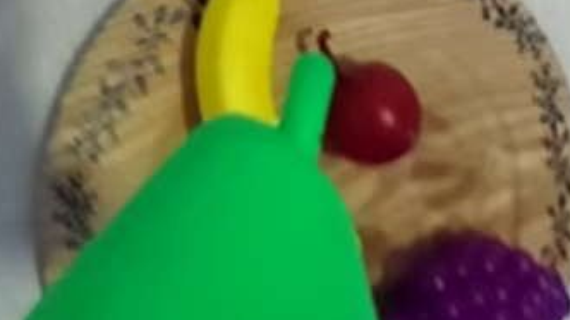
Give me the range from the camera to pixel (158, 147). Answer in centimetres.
33.1 cm from the camera.

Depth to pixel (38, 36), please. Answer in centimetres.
I'd say 31.3 cm.

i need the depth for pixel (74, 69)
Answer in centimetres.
The depth is 31.2 cm.

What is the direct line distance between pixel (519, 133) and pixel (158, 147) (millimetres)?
~224 mm

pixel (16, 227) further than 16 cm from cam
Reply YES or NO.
YES

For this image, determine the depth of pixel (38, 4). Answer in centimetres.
Maybe 31.2 cm.

